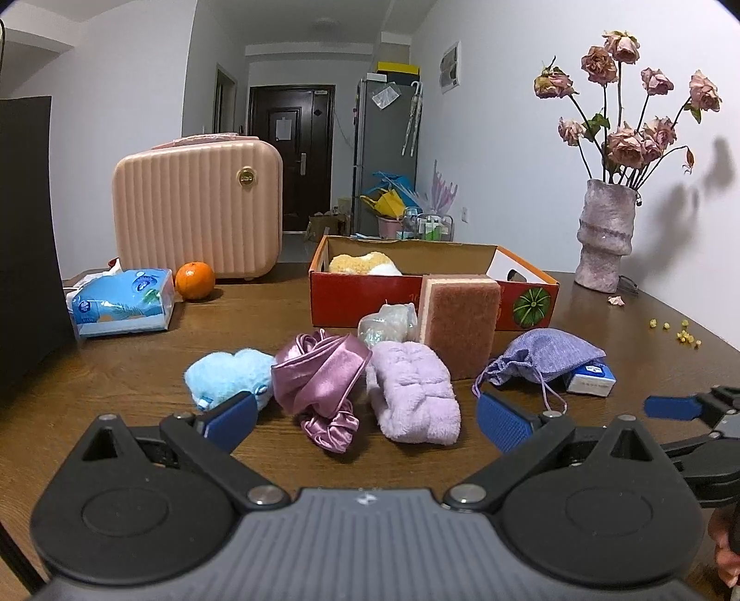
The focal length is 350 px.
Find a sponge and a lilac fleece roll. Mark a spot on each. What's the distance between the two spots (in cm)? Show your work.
Sponge: at (460, 328), depth ≈ 30.7 cm
Lilac fleece roll: at (414, 391), depth ≈ 24.9 cm
Offset across the image ≈ 6.5 cm
Depth offset = 30.7 - 24.9 = 5.8 cm
Distance = √(offset across the image² + depth offset²) = √(6.5² + 5.8²) = 8.7 cm
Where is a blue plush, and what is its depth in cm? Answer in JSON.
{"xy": [227, 375], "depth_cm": 25.5}
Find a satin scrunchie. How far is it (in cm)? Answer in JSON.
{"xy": [319, 375], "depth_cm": 23.3}
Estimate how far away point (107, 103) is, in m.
1.880
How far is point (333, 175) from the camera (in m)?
4.575
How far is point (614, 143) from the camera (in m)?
0.430
